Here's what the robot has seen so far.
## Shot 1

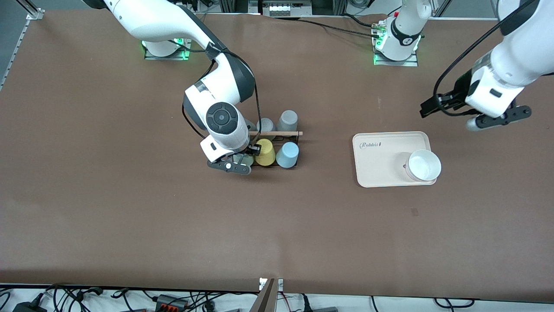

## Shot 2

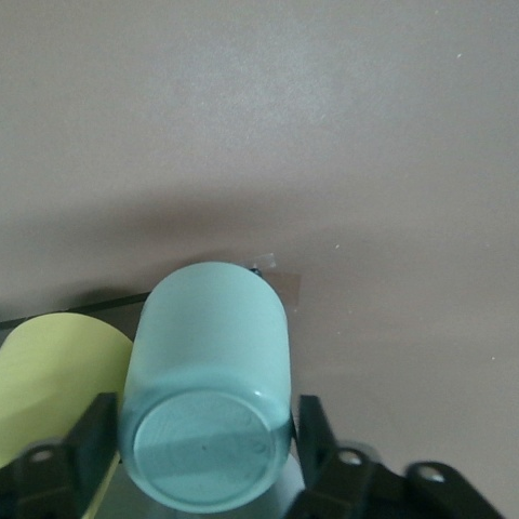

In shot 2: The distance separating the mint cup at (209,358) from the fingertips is 40mm.
